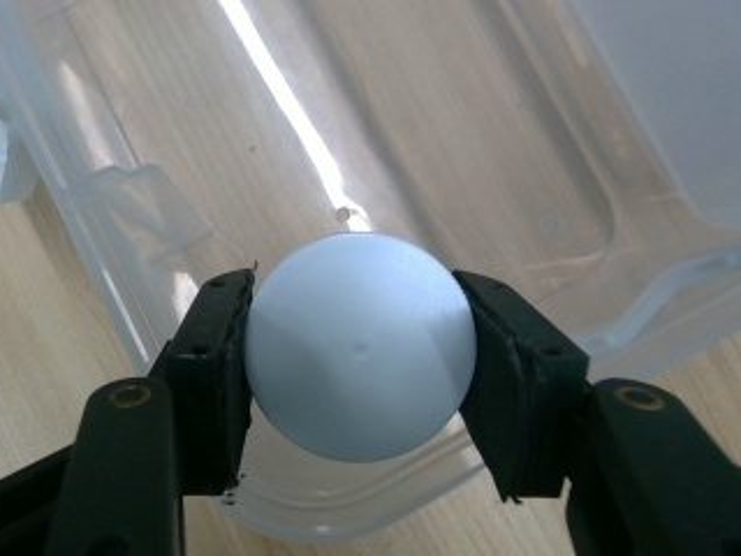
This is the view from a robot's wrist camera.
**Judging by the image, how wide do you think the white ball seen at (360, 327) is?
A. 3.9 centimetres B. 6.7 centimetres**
A

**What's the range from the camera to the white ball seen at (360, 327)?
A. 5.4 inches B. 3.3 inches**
B

